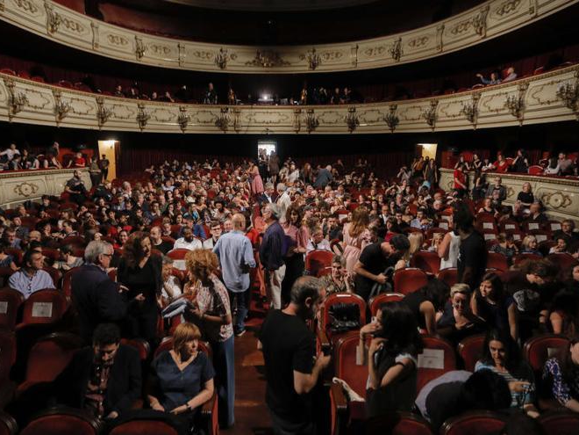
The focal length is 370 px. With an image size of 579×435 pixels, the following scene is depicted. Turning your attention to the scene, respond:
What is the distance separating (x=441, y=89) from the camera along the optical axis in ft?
49.5

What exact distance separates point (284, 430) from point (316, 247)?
365cm

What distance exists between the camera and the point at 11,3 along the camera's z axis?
919cm

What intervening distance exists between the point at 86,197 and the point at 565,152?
13233 mm

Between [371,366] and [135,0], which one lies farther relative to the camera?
[135,0]

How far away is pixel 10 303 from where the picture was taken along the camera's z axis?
3550 millimetres

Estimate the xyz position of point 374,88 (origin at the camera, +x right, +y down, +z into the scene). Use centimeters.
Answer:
(384, -590, 1723)

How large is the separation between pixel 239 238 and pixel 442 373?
2.21 metres

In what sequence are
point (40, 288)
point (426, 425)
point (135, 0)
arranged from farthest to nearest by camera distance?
point (135, 0), point (40, 288), point (426, 425)

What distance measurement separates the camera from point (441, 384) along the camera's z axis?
2.31 metres

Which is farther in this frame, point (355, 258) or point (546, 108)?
point (546, 108)

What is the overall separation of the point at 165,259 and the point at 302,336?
265cm

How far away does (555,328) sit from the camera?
3.19 meters

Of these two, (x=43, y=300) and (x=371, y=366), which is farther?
(x=43, y=300)

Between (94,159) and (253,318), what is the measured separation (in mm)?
9883

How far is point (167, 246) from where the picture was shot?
18.1 ft

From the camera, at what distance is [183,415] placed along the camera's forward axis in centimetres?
230

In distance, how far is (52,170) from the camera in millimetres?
10402

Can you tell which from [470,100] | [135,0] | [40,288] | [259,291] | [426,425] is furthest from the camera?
[135,0]

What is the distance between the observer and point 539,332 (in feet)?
10.7

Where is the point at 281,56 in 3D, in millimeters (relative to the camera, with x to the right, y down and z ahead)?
(-394, -7003, 16192)

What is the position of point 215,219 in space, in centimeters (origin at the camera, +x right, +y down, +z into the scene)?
(-133, 3, 652)

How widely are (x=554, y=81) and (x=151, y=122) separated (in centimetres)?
1310
